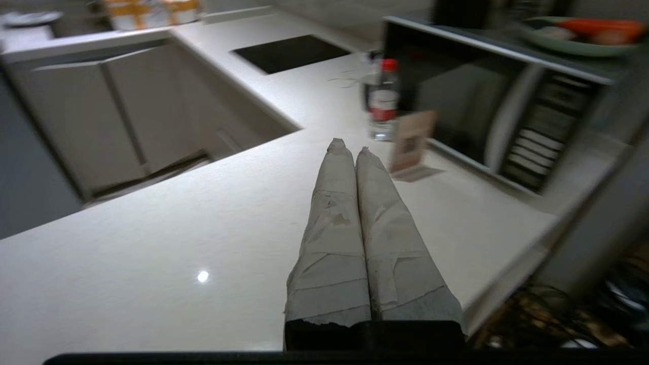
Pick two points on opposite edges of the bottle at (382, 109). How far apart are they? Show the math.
Real size ~ 19.6 cm
Edges: (381, 140), (386, 59)
Size in pixels = sqrt((386 - 381)**2 + (140 - 59)**2) = 81 px
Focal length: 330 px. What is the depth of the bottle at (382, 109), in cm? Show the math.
Distance = focal length * real size / size in pixels = 330 * 19.6 / 81 = 79.9 cm
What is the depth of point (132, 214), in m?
0.626
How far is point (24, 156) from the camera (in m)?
1.344
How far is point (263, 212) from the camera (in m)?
0.646
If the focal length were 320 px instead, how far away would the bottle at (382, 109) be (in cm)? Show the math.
Distance = focal length * real size / size in pixels = 320 * 19.6 / 81 = 77.4 cm
